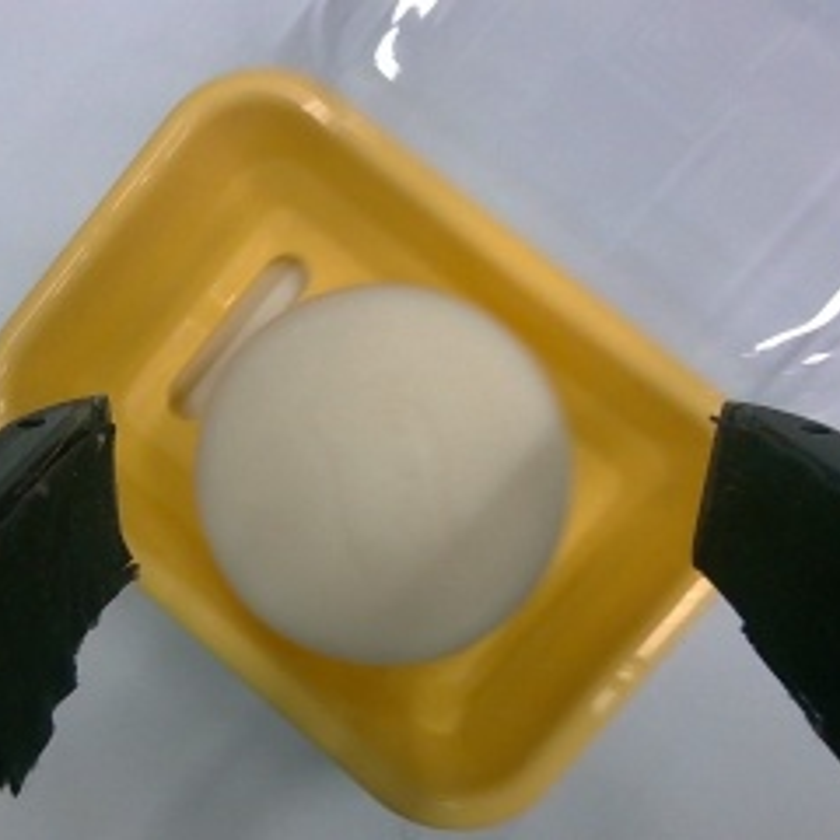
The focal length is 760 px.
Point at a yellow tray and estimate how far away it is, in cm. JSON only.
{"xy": [106, 278], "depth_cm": 14.6}
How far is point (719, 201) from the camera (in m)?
0.163
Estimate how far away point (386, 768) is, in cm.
13.6
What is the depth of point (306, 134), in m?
0.145
